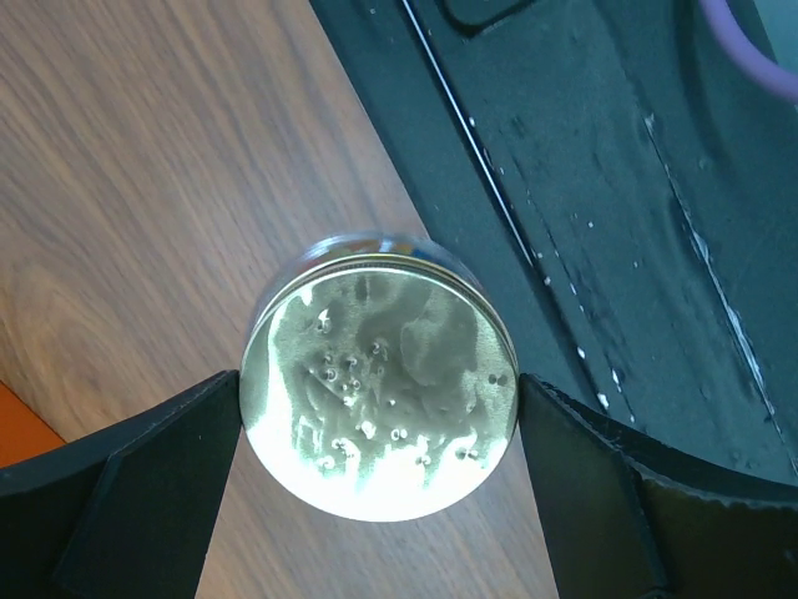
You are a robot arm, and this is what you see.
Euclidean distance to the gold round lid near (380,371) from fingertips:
2 centimetres
